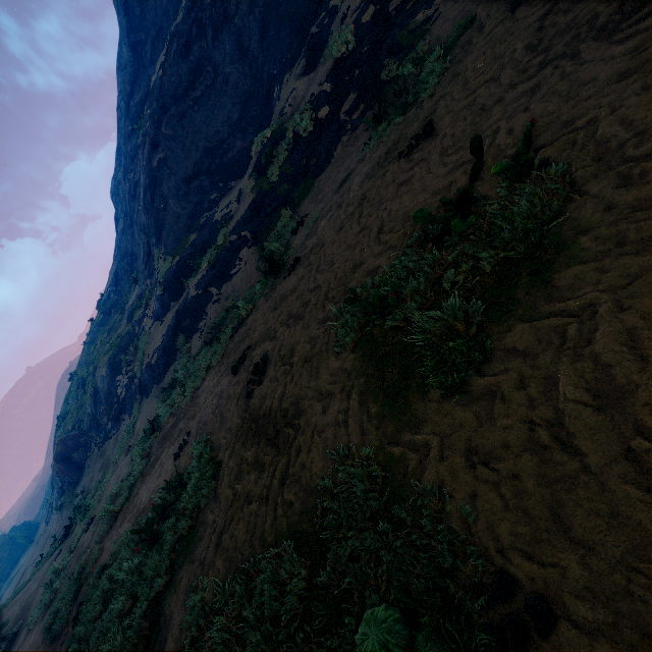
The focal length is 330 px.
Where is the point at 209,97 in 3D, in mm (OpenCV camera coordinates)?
(-6614, -12968, 18484)

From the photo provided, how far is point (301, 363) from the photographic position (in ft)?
16.5

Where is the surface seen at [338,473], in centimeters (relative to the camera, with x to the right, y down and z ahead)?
(12, 136, 301)

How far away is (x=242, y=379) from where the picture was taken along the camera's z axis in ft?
23.0

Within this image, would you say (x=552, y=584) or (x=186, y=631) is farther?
(x=186, y=631)

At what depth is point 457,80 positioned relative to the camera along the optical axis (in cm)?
613

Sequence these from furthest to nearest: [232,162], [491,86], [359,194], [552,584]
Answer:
1. [232,162]
2. [359,194]
3. [491,86]
4. [552,584]

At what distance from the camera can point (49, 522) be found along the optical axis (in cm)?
3434

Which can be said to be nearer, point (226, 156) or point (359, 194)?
point (359, 194)

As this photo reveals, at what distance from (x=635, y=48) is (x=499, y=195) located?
5.53ft

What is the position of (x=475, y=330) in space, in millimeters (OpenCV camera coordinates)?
(1173, 36, 2562)

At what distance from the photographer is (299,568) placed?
8.75 feet

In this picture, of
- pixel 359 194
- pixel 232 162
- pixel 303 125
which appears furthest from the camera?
pixel 232 162

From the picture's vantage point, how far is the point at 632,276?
1.91 metres

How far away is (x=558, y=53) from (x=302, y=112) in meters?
10.5

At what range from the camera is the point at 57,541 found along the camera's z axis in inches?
778

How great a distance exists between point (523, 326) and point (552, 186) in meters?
1.22

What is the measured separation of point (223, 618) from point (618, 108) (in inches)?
225

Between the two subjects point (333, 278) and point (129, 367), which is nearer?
point (333, 278)

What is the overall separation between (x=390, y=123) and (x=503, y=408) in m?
8.56

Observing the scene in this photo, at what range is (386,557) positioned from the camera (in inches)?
84.5

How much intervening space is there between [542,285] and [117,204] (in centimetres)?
4695

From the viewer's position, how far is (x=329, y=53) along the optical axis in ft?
40.4
